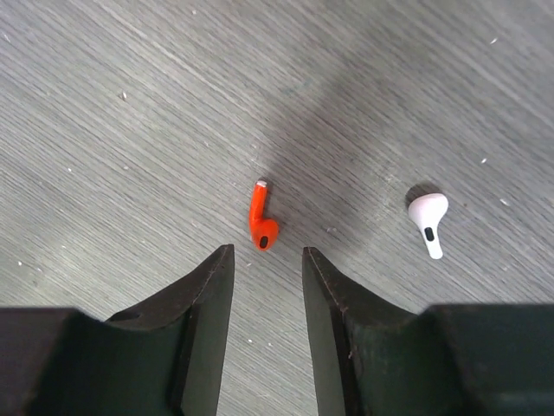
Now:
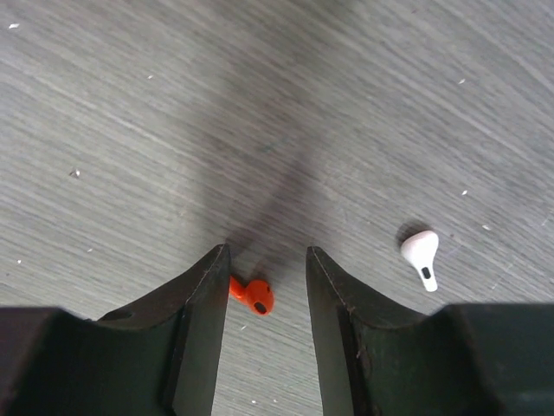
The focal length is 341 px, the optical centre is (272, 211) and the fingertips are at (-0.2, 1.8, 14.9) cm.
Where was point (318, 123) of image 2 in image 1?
[341, 71]
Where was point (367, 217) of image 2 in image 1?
[379, 172]
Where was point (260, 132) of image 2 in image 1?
[285, 74]
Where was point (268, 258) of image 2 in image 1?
[279, 199]
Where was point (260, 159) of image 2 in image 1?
[282, 101]
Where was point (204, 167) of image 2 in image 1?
[232, 103]
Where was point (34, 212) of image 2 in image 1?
[86, 127]
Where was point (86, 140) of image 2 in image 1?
[135, 66]
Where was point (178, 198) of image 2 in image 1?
[205, 130]
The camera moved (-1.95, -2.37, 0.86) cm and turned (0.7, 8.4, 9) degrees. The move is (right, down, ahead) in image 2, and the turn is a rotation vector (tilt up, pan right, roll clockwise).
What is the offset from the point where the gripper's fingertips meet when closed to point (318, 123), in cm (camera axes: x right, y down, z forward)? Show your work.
Match in image 1: (341, 71)
Lens distortion: small
Without the rotation = (341, 71) rotated by (-0.7, -8.4, -9) degrees = (268, 73)
Shift in x = 268 - 318 = -50 px
Pixels from centre = 268 - 272 = -4 px
Depth = (focal length × move right - pixels from centre × move ahead) / shift = (341 × (-1.95) - (-4) × 0.86) / (-50) = (-664.95 - (-3.44)) / (-50) = -661.51 / (-50) = 13.2 cm
Right of the camera = (x - centre x) × depth / focal length = (318 - 272) × 13.2 / 341 = 1.8 cm
Down from the camera = (y - centre y) × depth / focal length = (123 - 211) × 13.2 / 341 = -3.4 cm
From the fingertips = (right, down, depth) - fingertips = (1.8, -3.4, 13.2) - (-0.2, 1.8, 14.9) = (2.0, -5.2, -1.7) cm
Would closing now pinch that exact spot? no
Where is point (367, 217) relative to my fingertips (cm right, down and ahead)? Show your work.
Match in image 1: (379, 172)
Lens distortion: small
Without the rotation = (379, 172) rotated by (-0.7, -8.4, -9) degrees = (319, 166)
Shift in y = 166 - 217 = -51 px
Pixels from centre = 166 - 211 = -45 px
Depth = (focal length × move down - pixels from centre × move ahead) / shift = (341 × (-2.37) - (-45) × 0.86) / (-51) = (-808.17 - (-38.7)) / (-51) = -769.47 / (-51) = 15.1 cm
Right of the camera = (x - centre x) × depth / focal length = (367 - 272) × 15.1 / 341 = 4.2 cm
Down from the camera = (y - centre y) × depth / focal length = (217 - 211) × 15.1 / 341 = 0.3 cm
From the fingertips = (right, down, depth) - fingertips = (4.2, 0.3, 15.1) - (-0.2, 1.8, 14.9) = (4.4, -1.5, 0.2) cm
Would closing now pinch that exact spot? maybe
